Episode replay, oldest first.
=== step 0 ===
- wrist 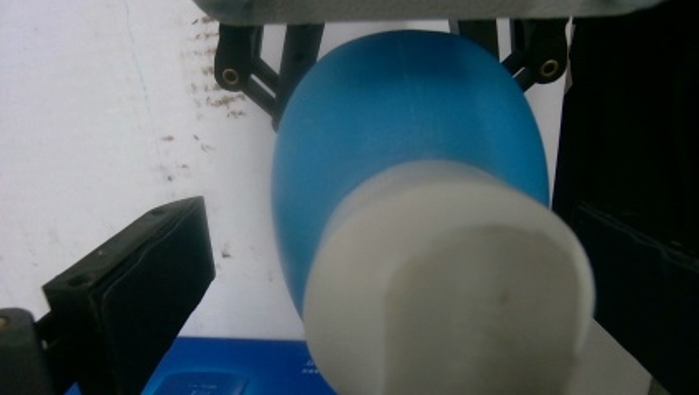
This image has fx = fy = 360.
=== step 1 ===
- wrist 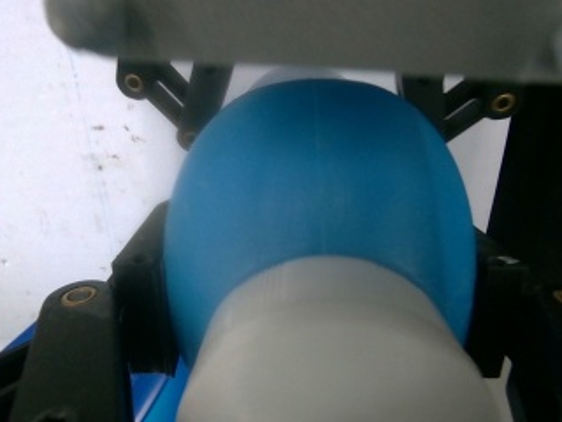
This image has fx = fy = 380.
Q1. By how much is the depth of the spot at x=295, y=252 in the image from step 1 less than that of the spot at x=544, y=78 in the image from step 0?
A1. 4.2 cm.

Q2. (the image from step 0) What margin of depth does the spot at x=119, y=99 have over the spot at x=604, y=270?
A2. Approximately 19.0 cm.

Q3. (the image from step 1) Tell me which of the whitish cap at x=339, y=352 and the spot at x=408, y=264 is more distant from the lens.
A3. The spot at x=408, y=264.

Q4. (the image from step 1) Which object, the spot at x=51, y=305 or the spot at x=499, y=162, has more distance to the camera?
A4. The spot at x=499, y=162.

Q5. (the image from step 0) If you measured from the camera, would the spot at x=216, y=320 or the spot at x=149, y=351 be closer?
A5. The spot at x=149, y=351.

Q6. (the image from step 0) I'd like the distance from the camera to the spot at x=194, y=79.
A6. Approximately 26.0 cm.

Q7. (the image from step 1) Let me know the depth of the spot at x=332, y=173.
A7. Approximately 6.9 cm.

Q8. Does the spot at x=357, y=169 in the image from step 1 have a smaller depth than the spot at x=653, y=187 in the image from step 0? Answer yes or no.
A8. Yes.

